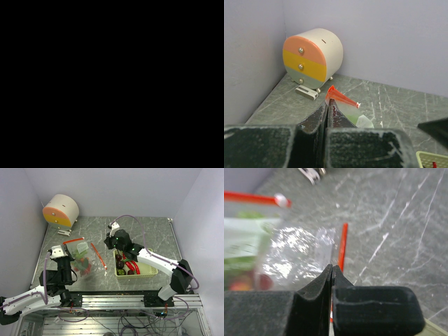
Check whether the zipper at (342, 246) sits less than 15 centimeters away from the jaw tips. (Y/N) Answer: N
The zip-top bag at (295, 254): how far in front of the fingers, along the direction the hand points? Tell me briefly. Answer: Approximately 17.1 centimeters.
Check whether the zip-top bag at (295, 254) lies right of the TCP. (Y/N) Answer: N
